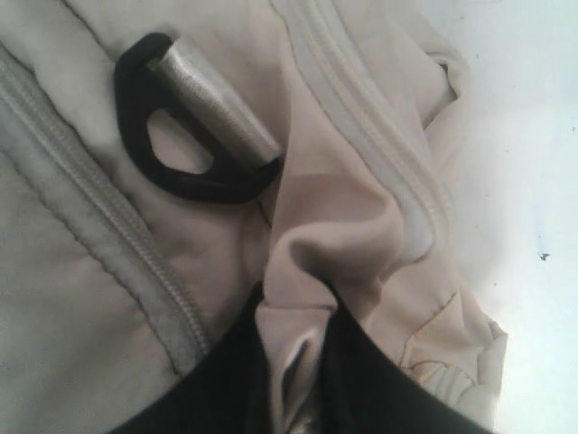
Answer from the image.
Along the optical axis, what's the offset from pixel column 293, row 294 to pixel column 493, row 113?
A) 7.6 cm B) 27.9 cm C) 53.6 cm D) 14.5 cm
A
How much distance separates the camera from pixel column 528, row 345?
A) 68.1 cm B) 19.5 cm C) 127.5 cm D) 36.4 cm
B
Give the depth of pixel column 552, row 337 relative to the camera.
A) 27.5 cm B) 19.1 cm
B
What is the Euclidean distance between pixel column 513, row 172 and pixel column 293, row 294?
A) 20.7 cm B) 12.4 cm
B
